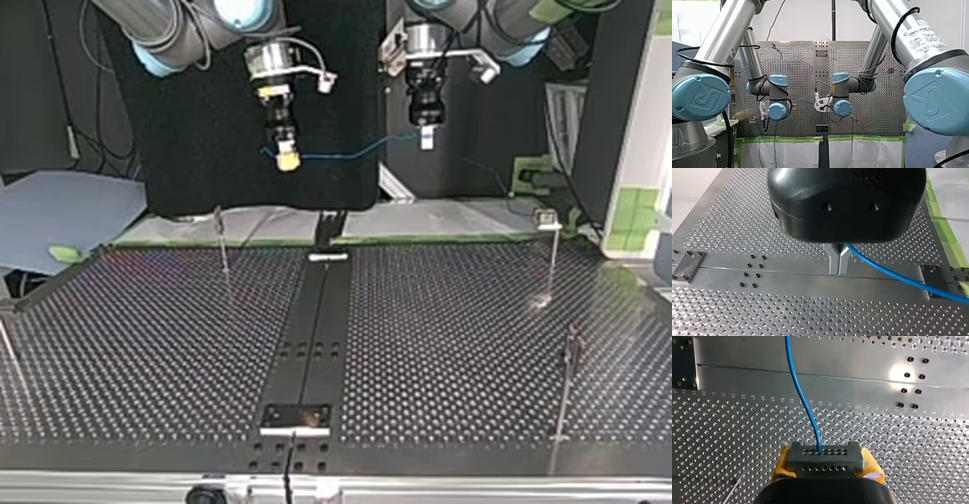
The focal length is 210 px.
How much greater is the camera distance to the spot at 743,206 than to the spot at 782,316? [cm] 25.4 centimeters
How much greater is the camera distance to the spot at 943,198 than to the spot at 776,325? [cm] 32.7 centimeters
How much greater is the camera distance to the spot at 957,245 than to the spot at 883,324? [cm] 16.1 centimeters
